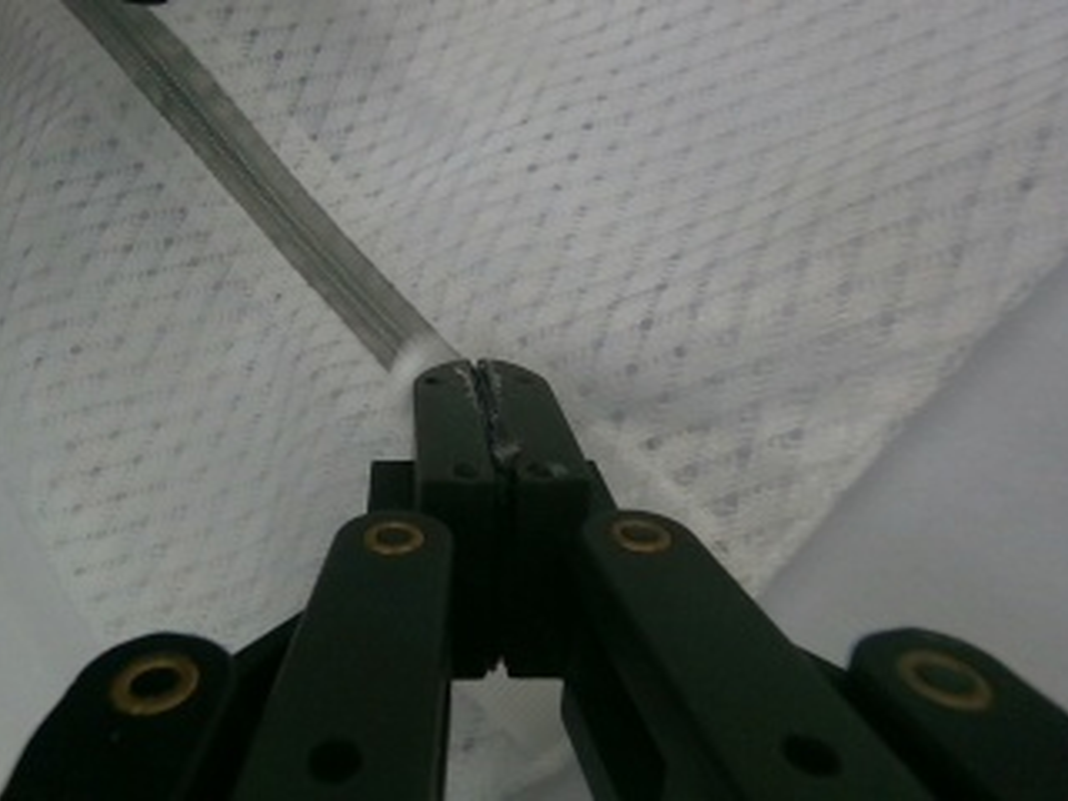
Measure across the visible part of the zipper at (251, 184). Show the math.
Physical size ≈ 1.3 cm
Edges: (234, 199), (279, 160)
Size in pixels = √((279 − 234)² + (199 − 160)²) = 60 px
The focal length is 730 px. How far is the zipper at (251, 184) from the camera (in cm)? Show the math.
Depth = focal length × physical size / size in pixels = 730 × 1.3 / 60 = 15.8 cm
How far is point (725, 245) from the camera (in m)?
0.12
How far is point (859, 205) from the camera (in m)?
0.12
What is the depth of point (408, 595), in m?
0.06
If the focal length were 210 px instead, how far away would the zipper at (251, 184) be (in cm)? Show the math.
Depth = focal length × physical size / size in pixels = 210 × 1.3 / 60 = 4.5 cm
